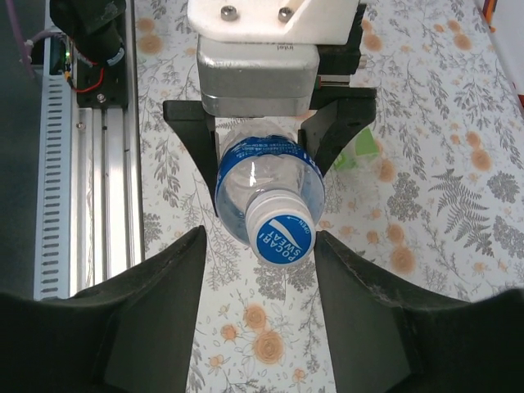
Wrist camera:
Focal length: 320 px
1. With a reach of 1 centimetre from the fingertips, would the gripper be able to touch the bottle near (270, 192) without moving the arm? Answer in JSON.
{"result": false}
2. Is the gripper currently left of the blue label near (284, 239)? Answer in JSON.
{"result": true}
